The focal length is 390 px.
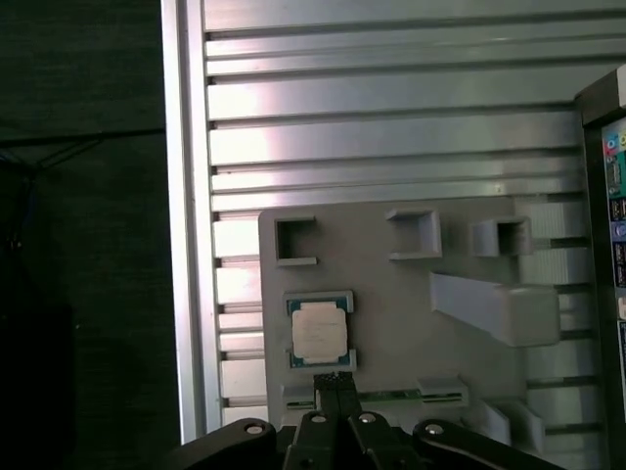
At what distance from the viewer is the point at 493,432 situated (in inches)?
11.92

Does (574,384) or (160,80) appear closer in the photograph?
(574,384)

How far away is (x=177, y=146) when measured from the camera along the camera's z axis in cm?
33.6

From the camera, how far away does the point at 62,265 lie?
1.174 metres

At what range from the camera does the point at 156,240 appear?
1.175m

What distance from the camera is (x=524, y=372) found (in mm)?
325

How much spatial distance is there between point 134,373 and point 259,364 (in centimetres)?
100.0

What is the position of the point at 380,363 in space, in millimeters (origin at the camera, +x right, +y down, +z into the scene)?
(58, 104, 324)

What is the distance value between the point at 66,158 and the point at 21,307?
0.472 meters

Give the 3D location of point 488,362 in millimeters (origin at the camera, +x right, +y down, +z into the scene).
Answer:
(149, 104, 324)

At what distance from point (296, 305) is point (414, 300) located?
0.099 m

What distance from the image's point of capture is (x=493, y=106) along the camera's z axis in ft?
1.105

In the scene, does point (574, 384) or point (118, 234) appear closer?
point (574, 384)

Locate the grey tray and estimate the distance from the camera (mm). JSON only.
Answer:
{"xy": [391, 295], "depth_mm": 326}

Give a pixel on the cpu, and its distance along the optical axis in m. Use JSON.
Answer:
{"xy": [320, 332], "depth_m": 0.310}

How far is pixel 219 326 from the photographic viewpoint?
33.4cm

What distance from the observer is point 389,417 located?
322 mm

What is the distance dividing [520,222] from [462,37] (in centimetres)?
17.3

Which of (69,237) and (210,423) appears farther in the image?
(69,237)
